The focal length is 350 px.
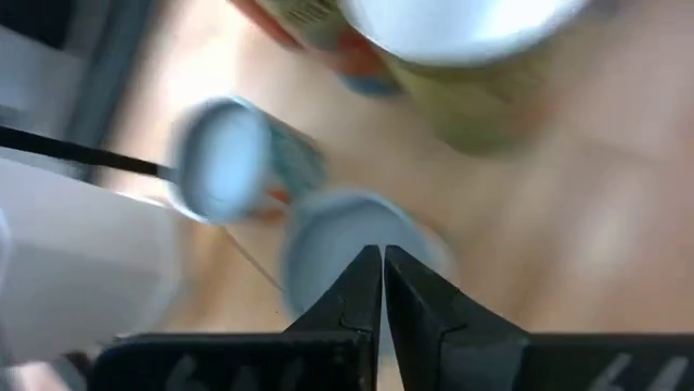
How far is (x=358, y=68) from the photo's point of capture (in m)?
0.23

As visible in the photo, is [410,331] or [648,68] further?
[648,68]

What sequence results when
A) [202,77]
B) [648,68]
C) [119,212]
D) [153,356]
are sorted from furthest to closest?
[202,77], [119,212], [648,68], [153,356]

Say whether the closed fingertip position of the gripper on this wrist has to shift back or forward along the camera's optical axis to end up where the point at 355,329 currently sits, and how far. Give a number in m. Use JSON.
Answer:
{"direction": "back", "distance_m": 0.051}

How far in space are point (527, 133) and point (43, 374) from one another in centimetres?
53.7

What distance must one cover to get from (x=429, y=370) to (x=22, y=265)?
0.23 metres

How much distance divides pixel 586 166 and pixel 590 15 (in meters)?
0.09

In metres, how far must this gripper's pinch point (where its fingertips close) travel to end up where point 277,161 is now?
0.10

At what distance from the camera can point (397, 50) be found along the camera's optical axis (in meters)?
0.11

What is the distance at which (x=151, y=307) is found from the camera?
0.28 metres

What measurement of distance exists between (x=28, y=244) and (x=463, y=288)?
0.836 ft

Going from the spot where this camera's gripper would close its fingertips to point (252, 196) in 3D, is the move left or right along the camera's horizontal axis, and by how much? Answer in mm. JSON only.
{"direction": "left", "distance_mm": 60}

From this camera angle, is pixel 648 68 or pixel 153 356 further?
pixel 648 68

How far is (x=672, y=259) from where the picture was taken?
18.5cm

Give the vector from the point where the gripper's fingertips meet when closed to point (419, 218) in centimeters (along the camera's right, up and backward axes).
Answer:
(3.7, 0.5, -13.3)

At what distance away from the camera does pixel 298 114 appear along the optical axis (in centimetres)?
29.2

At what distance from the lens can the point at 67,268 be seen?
0.687ft

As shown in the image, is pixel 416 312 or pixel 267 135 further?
pixel 267 135

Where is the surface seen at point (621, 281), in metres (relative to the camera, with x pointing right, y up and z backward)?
(0.150, -0.046, -0.192)

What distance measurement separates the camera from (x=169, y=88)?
363 millimetres

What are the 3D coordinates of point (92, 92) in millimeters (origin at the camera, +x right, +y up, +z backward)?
(-298, 123, -402)

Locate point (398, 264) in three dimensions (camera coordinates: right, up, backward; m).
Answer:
(0.012, -0.017, -0.089)

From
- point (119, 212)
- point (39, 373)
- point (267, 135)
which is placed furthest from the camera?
point (39, 373)

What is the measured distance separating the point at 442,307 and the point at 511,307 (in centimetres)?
17.4

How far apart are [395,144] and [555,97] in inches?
4.14

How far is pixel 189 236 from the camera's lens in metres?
0.33

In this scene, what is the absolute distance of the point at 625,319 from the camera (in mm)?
190
